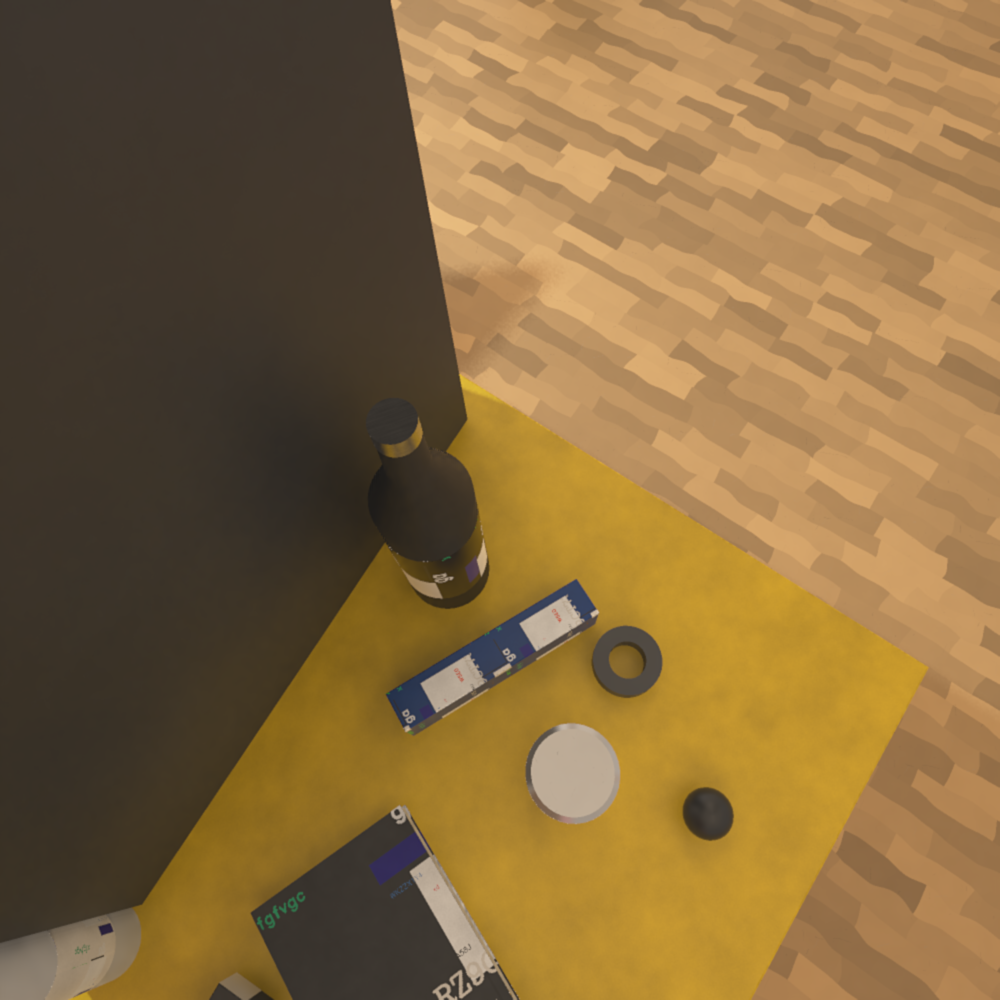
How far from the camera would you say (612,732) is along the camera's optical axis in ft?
2.14

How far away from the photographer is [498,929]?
0.60m

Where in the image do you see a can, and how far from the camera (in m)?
[572,773], 0.528 m

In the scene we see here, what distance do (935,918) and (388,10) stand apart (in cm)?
148.8

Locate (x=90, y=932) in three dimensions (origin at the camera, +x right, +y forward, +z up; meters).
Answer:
(-0.297, 0.551, -0.313)

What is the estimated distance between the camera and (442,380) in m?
0.66

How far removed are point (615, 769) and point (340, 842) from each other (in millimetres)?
255

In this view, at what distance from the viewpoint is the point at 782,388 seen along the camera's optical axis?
5.295ft

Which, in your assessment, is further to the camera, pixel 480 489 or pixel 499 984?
pixel 480 489

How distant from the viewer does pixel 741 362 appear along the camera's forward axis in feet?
5.38

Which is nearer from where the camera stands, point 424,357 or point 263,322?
point 263,322

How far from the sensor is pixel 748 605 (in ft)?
2.26

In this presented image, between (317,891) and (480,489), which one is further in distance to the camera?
(480,489)

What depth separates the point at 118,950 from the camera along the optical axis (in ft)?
1.90

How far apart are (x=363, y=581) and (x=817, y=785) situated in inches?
16.93

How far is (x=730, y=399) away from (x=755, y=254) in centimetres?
38.6

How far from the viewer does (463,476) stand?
0.53 meters

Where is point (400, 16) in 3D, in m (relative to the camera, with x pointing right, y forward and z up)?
(-0.272, 2.082, 1.322)
